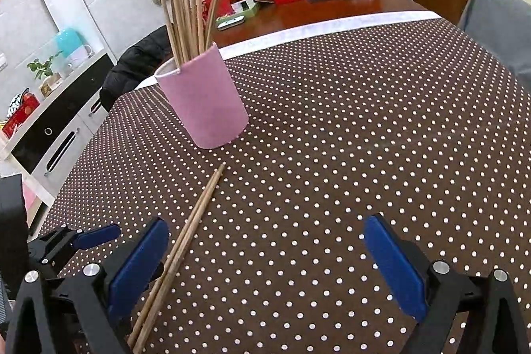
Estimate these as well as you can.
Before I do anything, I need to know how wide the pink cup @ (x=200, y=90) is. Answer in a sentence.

The pink cup @ (x=200, y=90) measures 7.6 centimetres across.

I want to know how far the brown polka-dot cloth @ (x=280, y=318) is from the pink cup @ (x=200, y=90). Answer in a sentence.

distance from the brown polka-dot cloth @ (x=280, y=318) to the pink cup @ (x=200, y=90) is roughly 22.5 centimetres

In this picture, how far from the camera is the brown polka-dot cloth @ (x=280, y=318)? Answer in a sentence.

The brown polka-dot cloth @ (x=280, y=318) appears at a camera distance of 14.0 centimetres.

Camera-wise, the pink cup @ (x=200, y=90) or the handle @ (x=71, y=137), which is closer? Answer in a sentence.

Between the pink cup @ (x=200, y=90) and the handle @ (x=71, y=137), the one that comes first in depth is the pink cup.

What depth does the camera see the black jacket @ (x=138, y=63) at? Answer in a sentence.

The distance between the lens and the black jacket @ (x=138, y=63) is 76.6 centimetres.

